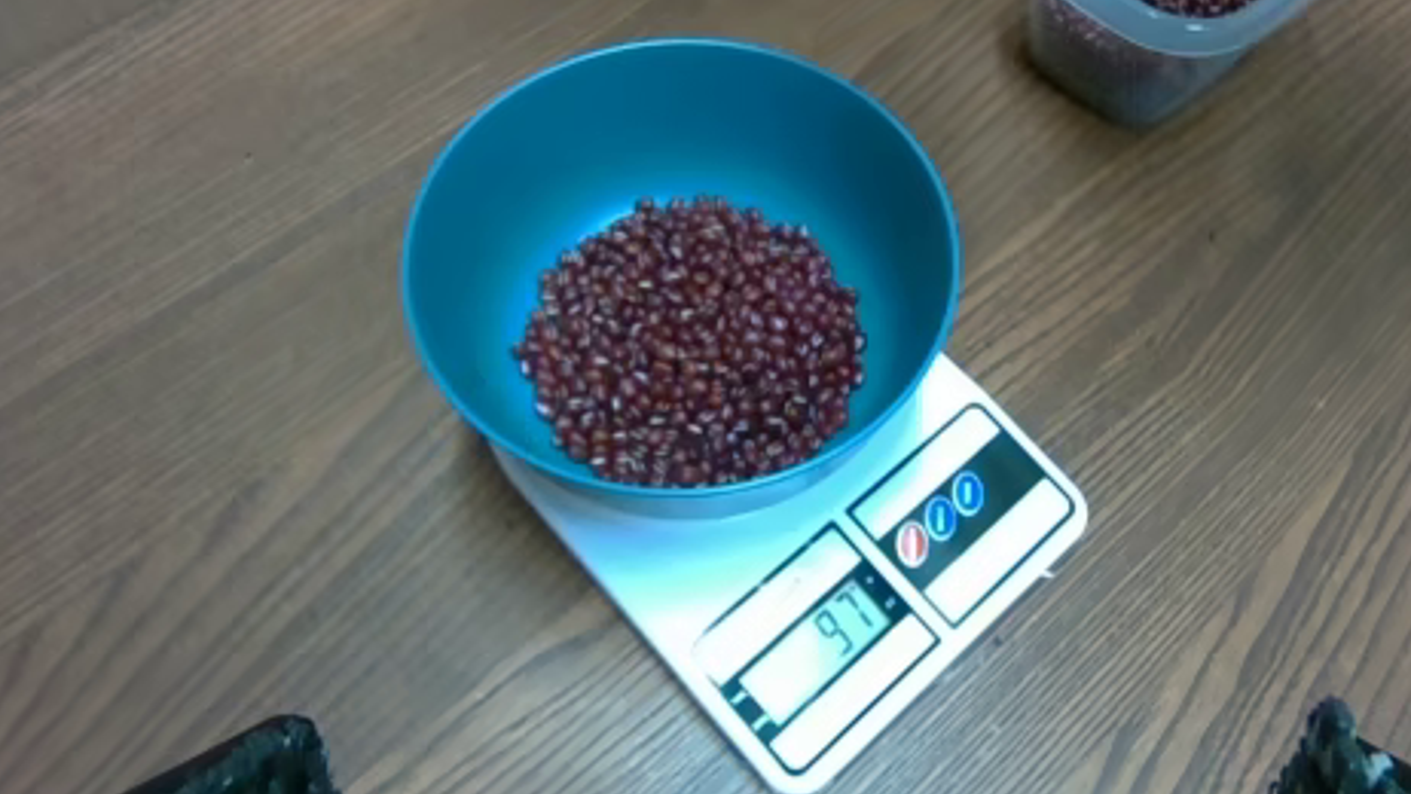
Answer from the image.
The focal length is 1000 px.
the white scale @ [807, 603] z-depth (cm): 33.8
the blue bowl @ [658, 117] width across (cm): 16.6
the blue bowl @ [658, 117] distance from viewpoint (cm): 35.5
